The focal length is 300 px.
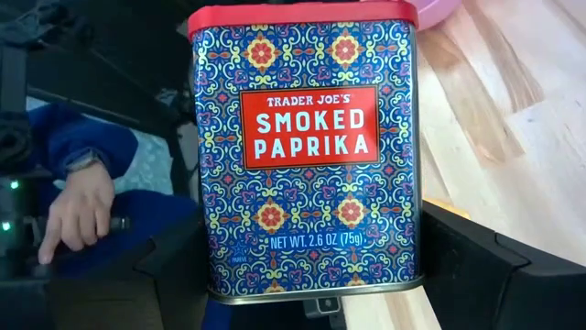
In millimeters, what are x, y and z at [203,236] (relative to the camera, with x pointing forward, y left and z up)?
(81, 24, -20)

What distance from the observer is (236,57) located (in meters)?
0.076

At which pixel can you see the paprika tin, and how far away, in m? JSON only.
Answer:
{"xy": [307, 151], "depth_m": 0.079}

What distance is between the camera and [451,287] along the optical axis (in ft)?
0.269

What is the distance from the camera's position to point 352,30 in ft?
0.250

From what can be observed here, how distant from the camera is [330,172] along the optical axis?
0.079 meters

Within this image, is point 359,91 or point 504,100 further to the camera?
point 504,100

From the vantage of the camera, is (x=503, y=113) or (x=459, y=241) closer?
(x=459, y=241)

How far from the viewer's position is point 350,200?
0.080 meters

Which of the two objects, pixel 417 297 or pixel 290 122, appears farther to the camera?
pixel 417 297

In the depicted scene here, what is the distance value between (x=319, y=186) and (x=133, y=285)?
0.047 metres

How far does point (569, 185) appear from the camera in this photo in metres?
0.286

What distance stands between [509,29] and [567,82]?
97 mm

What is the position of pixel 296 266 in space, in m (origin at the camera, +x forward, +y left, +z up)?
(0.080, -0.001, -0.028)

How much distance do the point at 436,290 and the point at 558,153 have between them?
0.311m

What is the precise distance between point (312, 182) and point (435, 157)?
13.84 inches

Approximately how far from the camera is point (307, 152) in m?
0.079

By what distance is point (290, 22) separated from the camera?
7.5 centimetres
